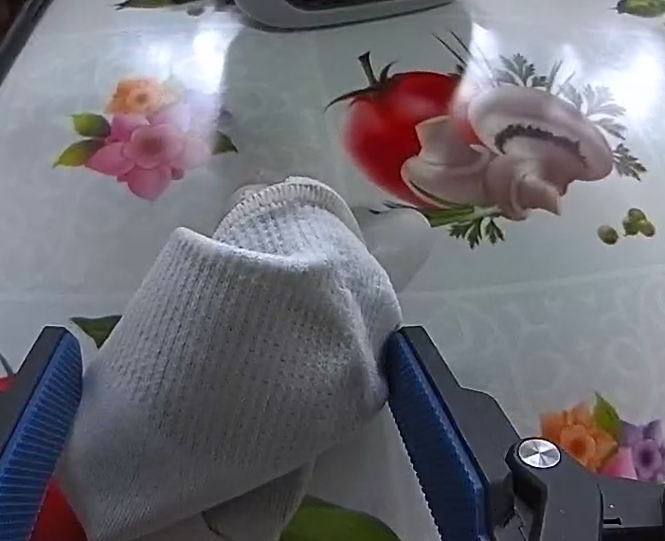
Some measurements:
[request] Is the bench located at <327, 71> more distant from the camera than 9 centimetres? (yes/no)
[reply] yes
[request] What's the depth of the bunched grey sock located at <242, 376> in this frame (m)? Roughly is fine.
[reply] It's about 0.10 metres away.
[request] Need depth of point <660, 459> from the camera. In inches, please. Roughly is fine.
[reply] I'd estimate 6 inches.
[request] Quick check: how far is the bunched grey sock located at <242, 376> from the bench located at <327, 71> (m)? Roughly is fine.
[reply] Somewhere around 0.14 metres.
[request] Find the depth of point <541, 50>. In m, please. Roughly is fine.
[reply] Estimated at 0.23 metres.
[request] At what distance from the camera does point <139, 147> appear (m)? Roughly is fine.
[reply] It's roughly 0.18 metres from the lens.
